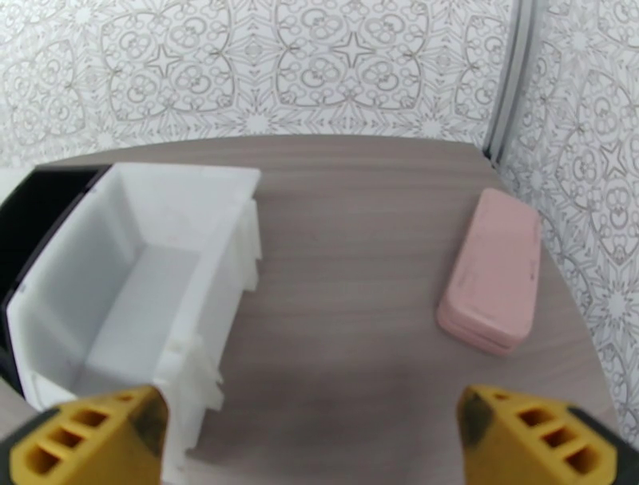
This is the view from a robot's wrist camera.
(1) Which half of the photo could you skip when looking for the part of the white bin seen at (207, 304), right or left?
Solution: right
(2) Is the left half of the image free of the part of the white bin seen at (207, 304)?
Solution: no
